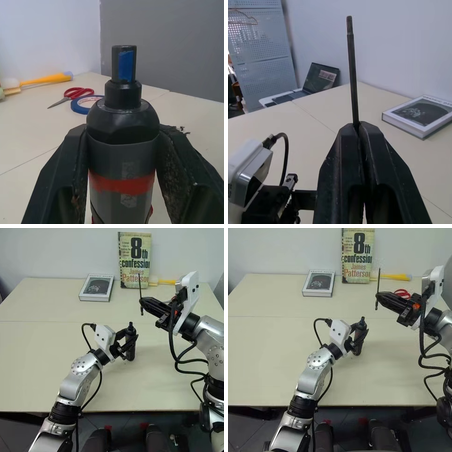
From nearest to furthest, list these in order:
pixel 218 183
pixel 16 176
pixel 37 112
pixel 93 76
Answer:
pixel 218 183 → pixel 16 176 → pixel 37 112 → pixel 93 76

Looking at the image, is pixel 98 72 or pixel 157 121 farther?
pixel 98 72

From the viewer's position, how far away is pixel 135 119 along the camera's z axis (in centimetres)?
7.5

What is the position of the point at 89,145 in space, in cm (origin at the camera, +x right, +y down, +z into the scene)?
(-1.0, 1.5, 8.2)

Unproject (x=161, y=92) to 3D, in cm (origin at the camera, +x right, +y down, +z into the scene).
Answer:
(14.1, -5.5, 52.9)

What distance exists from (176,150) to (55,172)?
0.045 m

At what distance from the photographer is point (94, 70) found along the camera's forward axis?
0.797 metres

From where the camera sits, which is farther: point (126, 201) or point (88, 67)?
point (88, 67)

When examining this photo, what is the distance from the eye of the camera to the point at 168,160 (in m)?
0.074

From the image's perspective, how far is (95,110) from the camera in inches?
3.19

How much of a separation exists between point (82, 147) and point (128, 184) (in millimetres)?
27

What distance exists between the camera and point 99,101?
0.287 ft

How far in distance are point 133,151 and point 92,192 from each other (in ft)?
0.115

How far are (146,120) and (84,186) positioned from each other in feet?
0.119

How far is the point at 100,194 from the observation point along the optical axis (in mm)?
87

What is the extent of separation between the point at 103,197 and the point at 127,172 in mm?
19

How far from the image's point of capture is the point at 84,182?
0.232 feet

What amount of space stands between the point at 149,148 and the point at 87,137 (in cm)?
2.7

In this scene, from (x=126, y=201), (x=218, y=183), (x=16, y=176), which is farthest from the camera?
(x=16, y=176)

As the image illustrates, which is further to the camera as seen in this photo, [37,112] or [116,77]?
[37,112]

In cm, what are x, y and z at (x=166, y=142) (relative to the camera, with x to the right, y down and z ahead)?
(2.2, 1.3, 7.7)

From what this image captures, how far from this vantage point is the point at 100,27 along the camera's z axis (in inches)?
29.62

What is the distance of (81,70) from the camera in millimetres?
747
